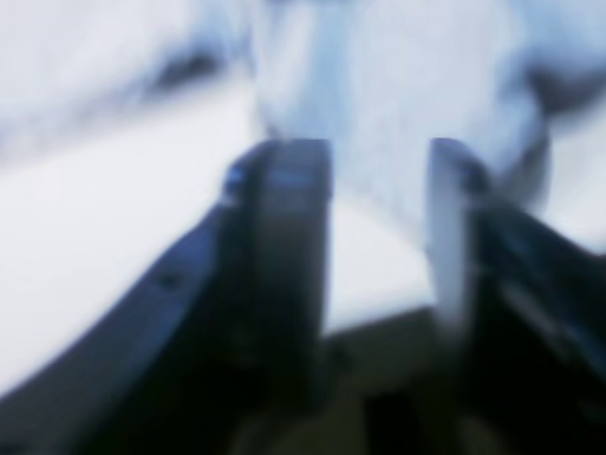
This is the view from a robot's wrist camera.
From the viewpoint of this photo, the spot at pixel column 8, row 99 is 35.0 centimeters away.
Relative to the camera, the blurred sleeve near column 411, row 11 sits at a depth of 27.6 centimeters.
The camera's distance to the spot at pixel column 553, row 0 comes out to 24.8 centimeters.
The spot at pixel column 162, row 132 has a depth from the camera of 29.3 centimeters.
